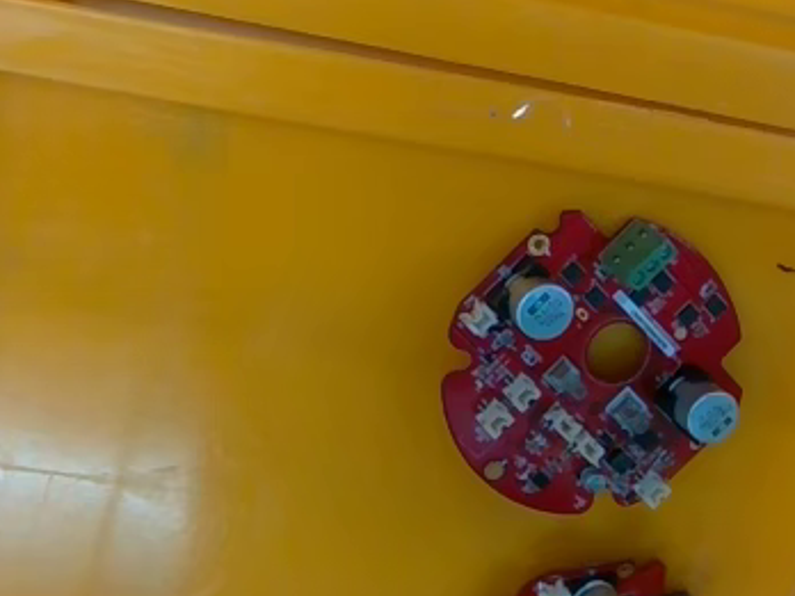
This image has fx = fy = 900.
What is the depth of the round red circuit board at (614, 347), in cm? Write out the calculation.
Real size ≈ 9.1 cm
Opposite edges: (483, 478), (703, 259)
Size in the image = √((703 - 483)² + (478 - 259)²) = 310 px
Distance from the camera = focal length · real size / size in the image = 900 · 9.1 / 310 = 26.4 cm
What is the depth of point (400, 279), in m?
0.260
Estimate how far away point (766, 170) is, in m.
0.185
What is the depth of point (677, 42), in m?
0.175
